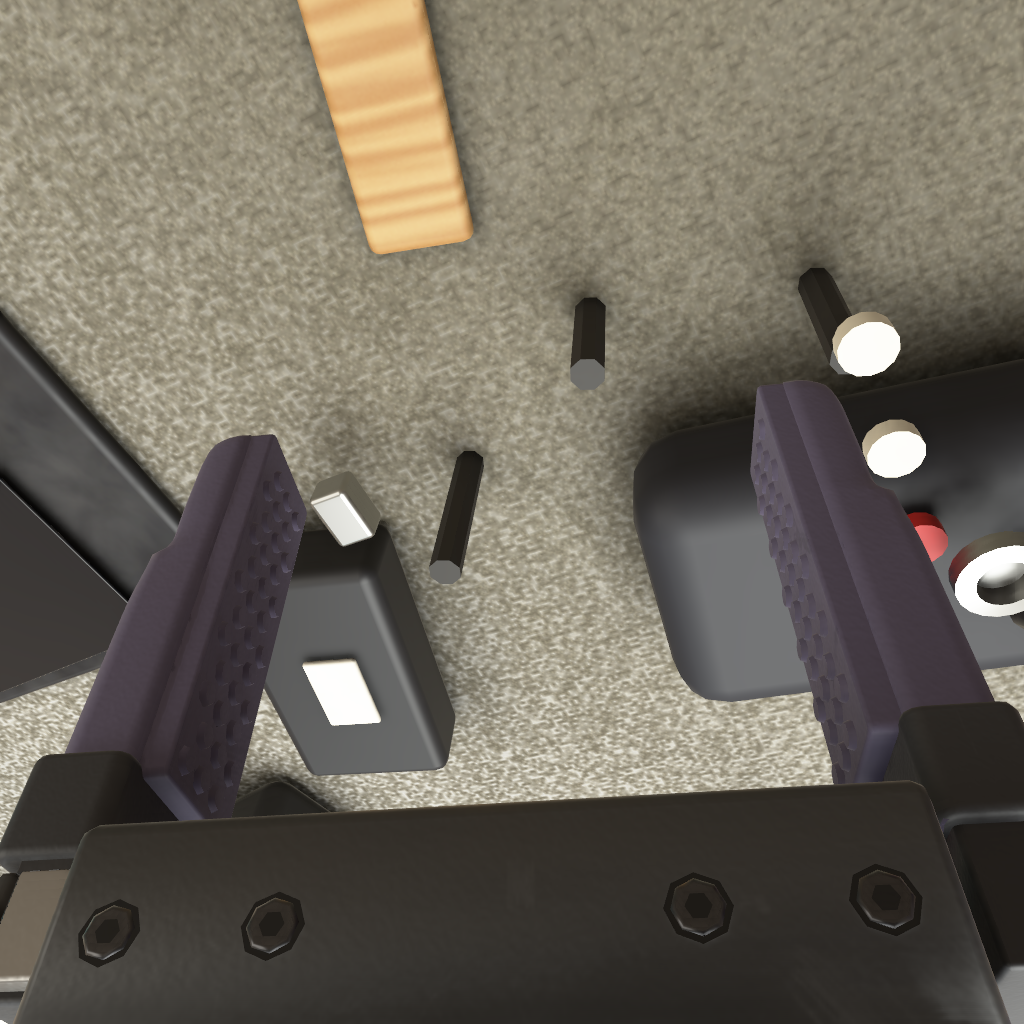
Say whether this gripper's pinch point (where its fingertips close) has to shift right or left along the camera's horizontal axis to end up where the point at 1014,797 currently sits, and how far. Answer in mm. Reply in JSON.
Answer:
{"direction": "right", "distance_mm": 42}

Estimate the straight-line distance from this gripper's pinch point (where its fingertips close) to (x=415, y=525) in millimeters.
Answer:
333

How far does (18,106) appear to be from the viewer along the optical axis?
0.347 metres

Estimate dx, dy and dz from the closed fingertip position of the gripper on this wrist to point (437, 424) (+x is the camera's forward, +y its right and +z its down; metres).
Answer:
(0.289, -0.037, -0.033)

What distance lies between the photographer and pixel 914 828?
0.210 feet

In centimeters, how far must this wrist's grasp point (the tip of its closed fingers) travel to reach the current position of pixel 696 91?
25.0

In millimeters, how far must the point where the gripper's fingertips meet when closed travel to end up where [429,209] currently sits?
246

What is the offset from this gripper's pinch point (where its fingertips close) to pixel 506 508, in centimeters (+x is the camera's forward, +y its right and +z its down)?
(31.6, -0.4, 0.7)

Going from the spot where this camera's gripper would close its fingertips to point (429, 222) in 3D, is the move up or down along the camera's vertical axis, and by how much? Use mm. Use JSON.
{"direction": "up", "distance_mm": 108}

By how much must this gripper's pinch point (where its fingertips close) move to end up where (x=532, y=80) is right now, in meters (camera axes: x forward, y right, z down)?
(0.194, 0.007, -0.152)

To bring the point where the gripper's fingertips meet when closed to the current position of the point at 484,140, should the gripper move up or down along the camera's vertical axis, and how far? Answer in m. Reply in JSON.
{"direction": "up", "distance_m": 0.136}

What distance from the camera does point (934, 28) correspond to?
30.2 cm

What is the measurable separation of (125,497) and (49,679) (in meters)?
0.178

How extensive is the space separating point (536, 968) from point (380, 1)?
12.80 inches

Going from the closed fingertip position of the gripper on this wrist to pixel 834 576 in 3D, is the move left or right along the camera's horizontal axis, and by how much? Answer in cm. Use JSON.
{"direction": "right", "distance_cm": 3.5}

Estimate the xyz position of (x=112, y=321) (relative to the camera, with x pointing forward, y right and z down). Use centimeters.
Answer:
(40.2, -18.5, -8.8)

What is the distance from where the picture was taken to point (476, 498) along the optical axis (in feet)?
1.338

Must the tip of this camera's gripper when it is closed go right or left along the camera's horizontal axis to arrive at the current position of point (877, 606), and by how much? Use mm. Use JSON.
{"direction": "right", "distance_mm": 37}

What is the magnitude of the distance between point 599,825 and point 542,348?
13.27 inches

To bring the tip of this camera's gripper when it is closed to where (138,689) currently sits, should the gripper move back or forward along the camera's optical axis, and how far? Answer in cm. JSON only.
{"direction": "back", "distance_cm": 3.5}
